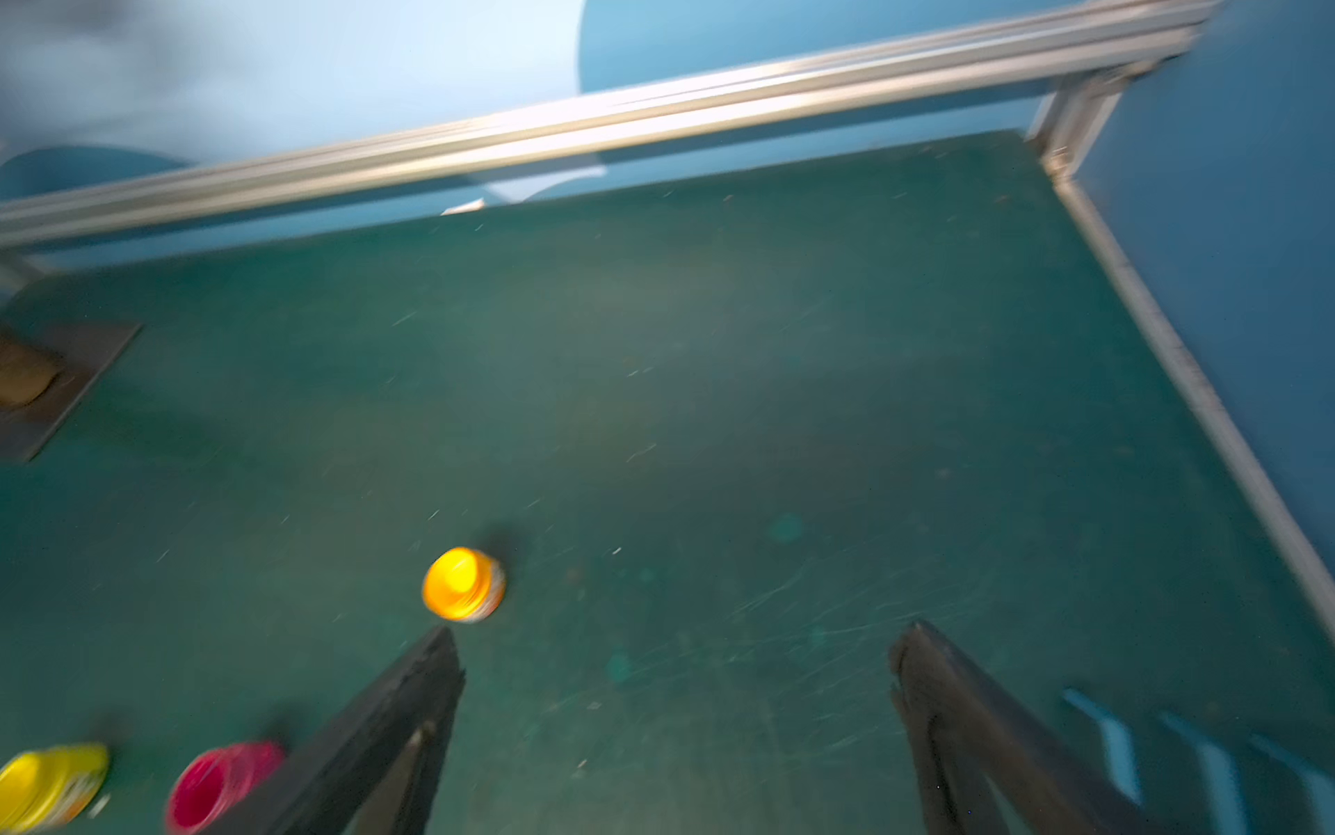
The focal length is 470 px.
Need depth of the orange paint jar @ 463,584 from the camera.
26.7 cm.

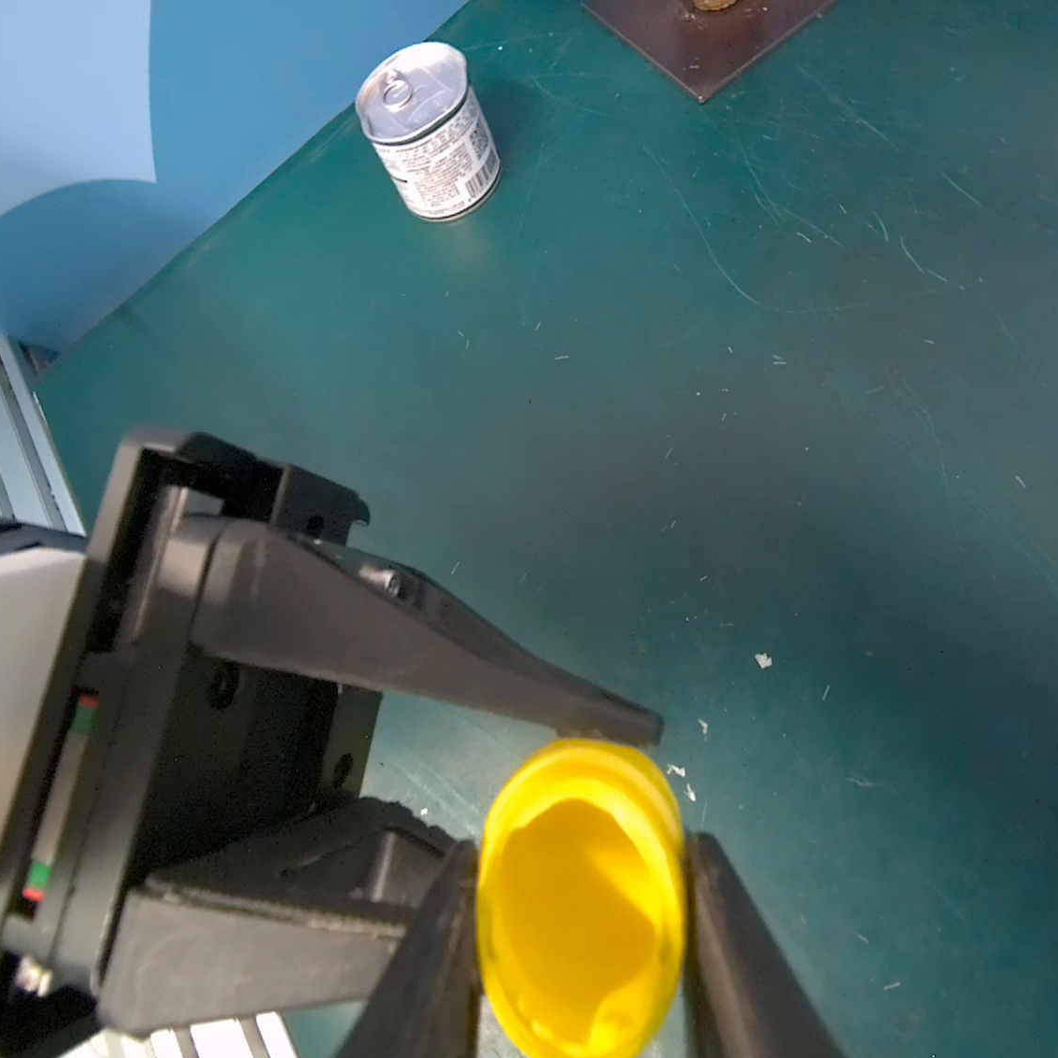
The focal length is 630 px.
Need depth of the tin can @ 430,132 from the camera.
37.9 cm.

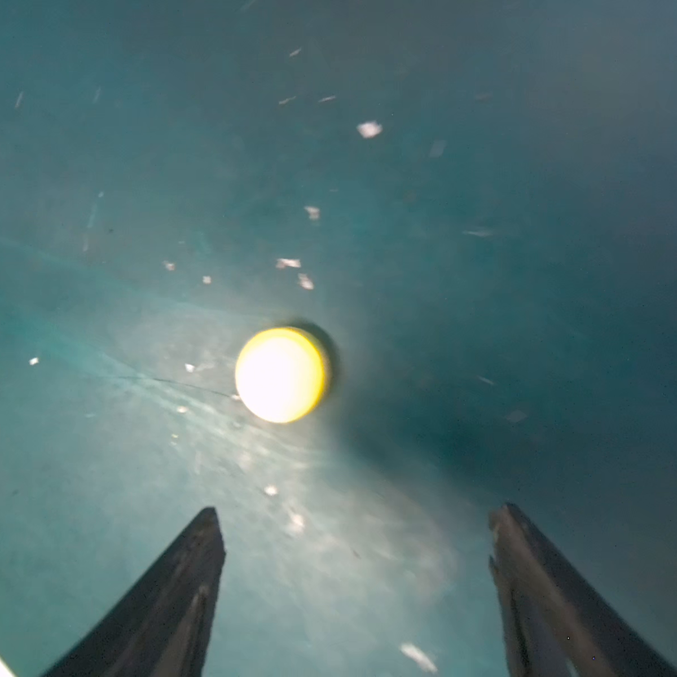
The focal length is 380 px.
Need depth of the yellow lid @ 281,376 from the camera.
14.1 cm.

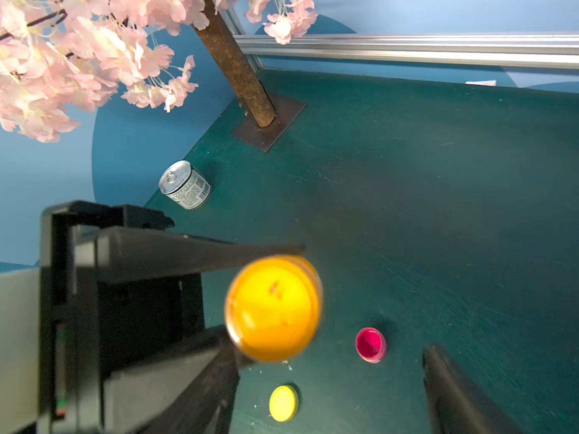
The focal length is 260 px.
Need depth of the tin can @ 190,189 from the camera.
52.4 cm.

